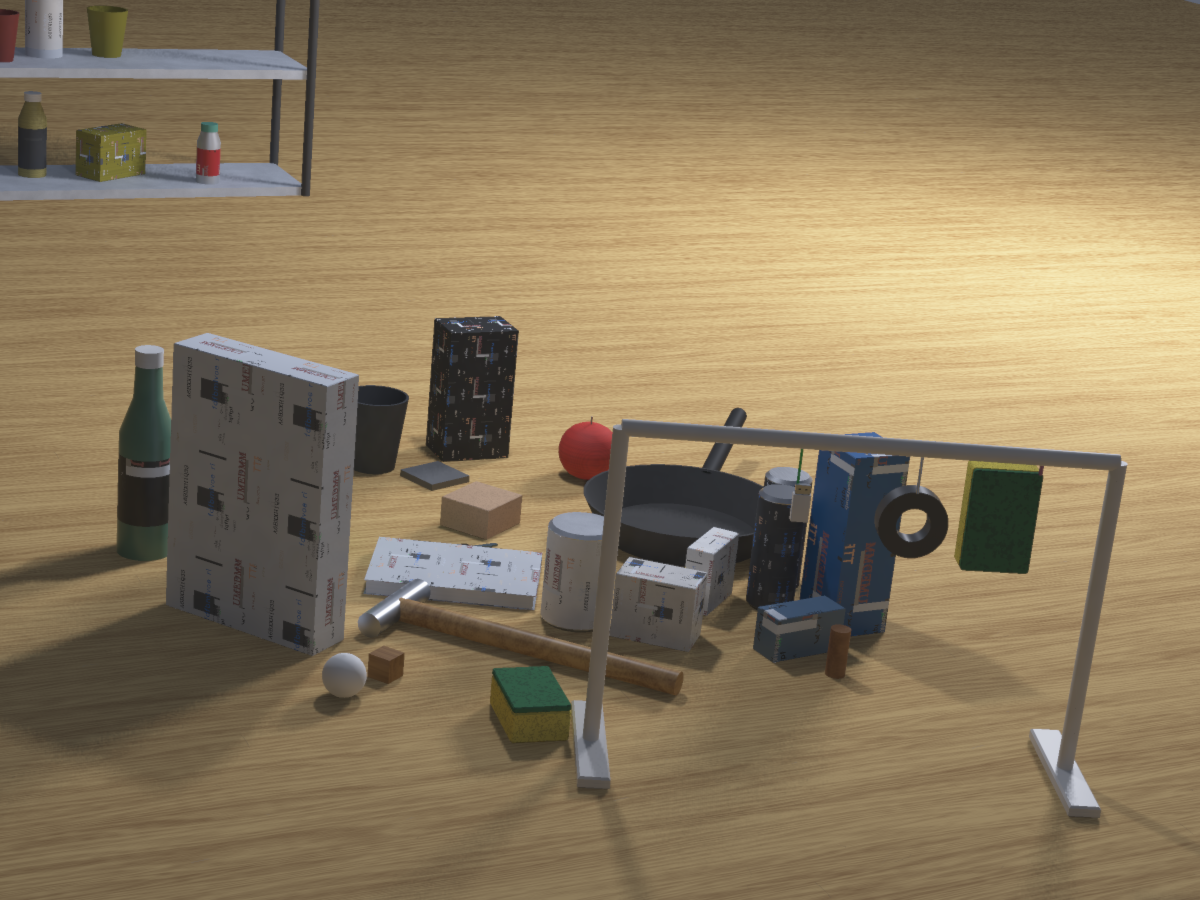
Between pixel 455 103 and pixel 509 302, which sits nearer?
pixel 509 302

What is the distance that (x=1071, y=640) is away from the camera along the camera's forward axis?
247.0 centimetres

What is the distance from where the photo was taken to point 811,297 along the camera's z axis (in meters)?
3.737

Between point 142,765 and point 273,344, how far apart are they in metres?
1.289

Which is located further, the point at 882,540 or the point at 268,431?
the point at 268,431

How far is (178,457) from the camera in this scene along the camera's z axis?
2279 mm

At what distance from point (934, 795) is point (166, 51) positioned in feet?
8.122

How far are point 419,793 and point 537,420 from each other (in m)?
1.064

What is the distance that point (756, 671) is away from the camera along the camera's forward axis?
231.8 centimetres

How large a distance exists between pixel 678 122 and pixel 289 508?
2.989 meters

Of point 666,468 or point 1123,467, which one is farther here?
point 666,468

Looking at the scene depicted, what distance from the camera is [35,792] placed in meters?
1.946

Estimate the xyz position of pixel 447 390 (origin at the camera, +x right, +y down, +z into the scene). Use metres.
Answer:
(-0.189, -0.074, 2.792)

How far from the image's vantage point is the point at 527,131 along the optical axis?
4.814 metres

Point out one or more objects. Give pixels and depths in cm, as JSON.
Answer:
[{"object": "box", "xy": [658, 604], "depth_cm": 234.0}, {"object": "cylinder", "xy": [838, 651], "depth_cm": 230.9}]

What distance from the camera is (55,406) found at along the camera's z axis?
2.888 metres

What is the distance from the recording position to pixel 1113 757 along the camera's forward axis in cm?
220.4

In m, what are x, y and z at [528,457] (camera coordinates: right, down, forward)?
(-0.091, 0.010, 2.869)
